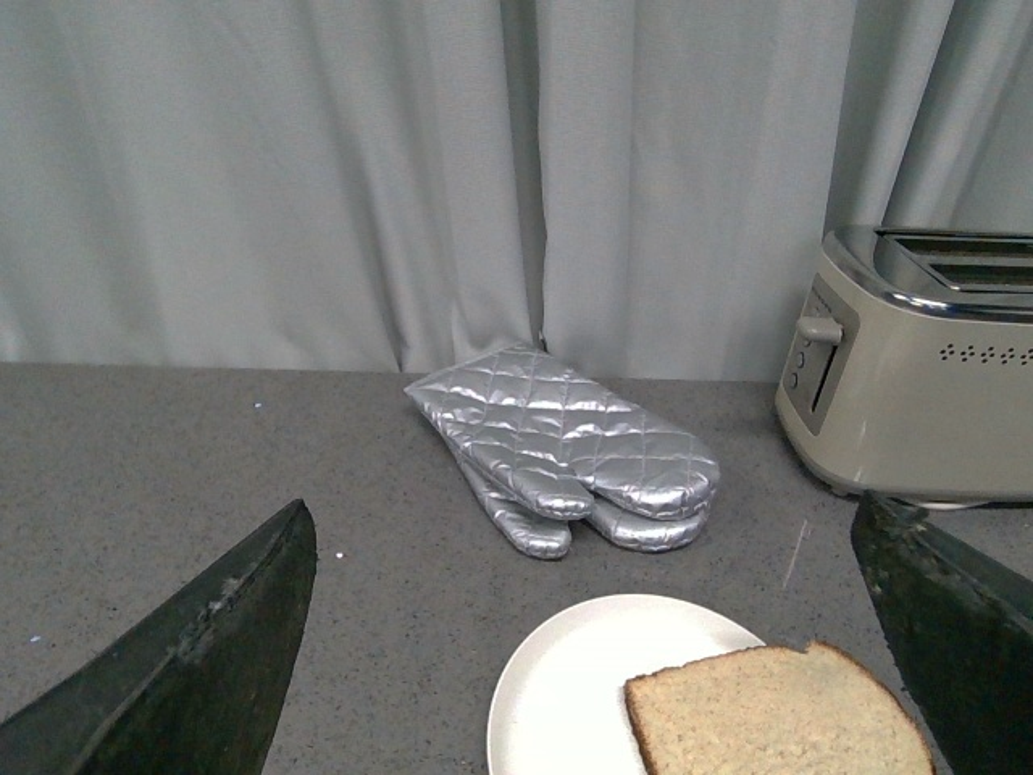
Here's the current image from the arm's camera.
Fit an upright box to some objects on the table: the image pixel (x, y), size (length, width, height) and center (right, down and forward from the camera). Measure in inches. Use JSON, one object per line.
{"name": "silver oven mitt", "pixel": [533, 535], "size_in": [4.6, 1.2, 0.8], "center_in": [-0.4, 3.8, 19.4]}

